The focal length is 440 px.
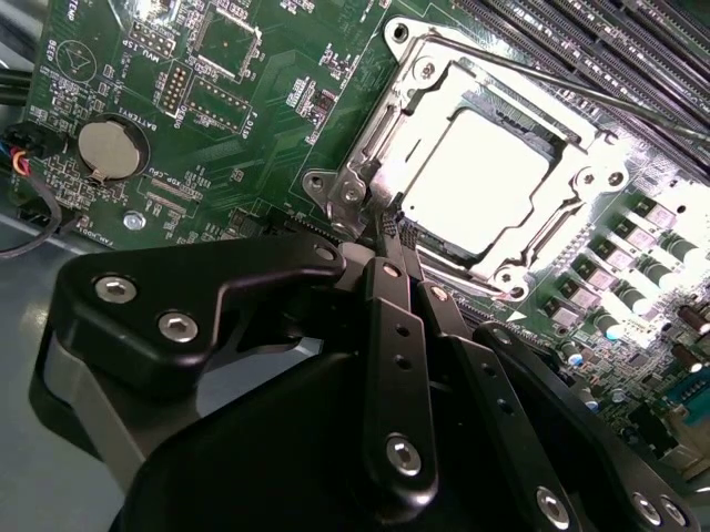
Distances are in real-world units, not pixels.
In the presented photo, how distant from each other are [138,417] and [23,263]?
13.1 centimetres

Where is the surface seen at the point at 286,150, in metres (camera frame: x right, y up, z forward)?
(-0.023, 0.039, 0.153)

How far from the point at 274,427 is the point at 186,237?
0.385ft

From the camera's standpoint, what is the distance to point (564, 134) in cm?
14.7

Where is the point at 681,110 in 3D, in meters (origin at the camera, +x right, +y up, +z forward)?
(0.111, 0.052, 0.147)

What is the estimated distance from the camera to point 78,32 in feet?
0.44

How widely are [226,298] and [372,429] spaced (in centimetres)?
3.9

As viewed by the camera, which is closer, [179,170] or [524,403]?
[524,403]

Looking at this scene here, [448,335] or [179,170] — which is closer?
[448,335]

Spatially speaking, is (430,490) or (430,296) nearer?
(430,490)

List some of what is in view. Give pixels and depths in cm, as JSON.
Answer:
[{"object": "cpu cover", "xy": [416, 83], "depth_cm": 13.8}, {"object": "thin locking lever", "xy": [577, 91], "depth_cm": 14.3}]

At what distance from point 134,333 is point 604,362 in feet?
0.67

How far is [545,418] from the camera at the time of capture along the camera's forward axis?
0.10 metres

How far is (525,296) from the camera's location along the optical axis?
18.2 cm

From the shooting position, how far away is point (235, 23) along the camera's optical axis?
0.440 feet

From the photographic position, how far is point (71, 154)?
0.15m

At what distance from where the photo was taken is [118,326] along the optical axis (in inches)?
2.66

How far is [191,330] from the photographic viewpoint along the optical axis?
0.239 ft
